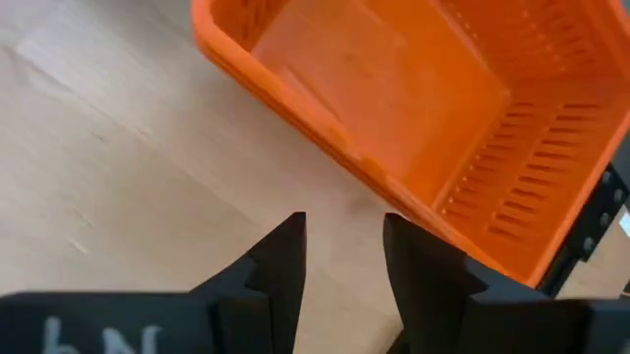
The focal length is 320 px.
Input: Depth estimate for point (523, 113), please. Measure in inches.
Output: 7.7 inches
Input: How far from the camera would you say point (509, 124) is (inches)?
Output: 7.8 inches
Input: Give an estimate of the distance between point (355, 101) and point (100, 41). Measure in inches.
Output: 4.6 inches
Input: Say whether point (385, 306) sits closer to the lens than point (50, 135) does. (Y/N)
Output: N
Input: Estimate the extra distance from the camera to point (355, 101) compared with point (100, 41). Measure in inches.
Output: 1.7 inches
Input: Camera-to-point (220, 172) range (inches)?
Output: 5.9 inches
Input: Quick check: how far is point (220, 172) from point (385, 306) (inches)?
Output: 4.9 inches
